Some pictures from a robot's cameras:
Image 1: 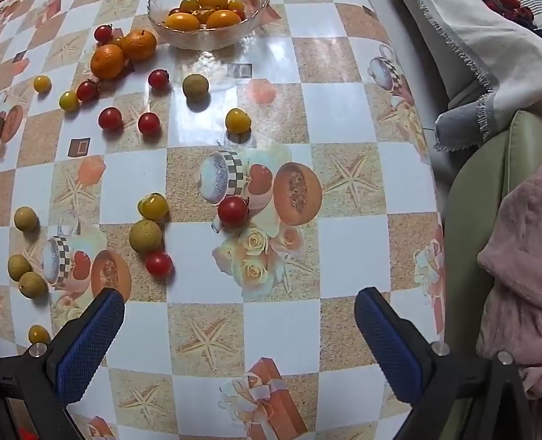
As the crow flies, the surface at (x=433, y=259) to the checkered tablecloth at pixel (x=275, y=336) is 158 mm.
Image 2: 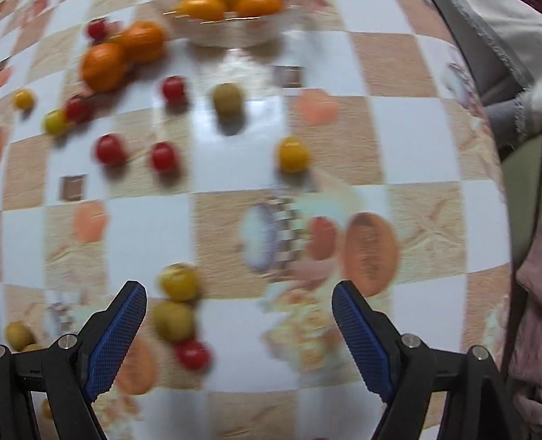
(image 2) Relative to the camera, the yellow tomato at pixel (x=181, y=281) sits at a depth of 143 mm.
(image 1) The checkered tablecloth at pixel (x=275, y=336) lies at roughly 209 mm from the camera.
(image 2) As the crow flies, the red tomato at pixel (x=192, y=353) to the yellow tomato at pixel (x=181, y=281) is 44 mm.
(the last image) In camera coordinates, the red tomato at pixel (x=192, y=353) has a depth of 141 mm.
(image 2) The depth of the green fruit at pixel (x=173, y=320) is 138 mm.
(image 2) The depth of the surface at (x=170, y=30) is 178 mm.
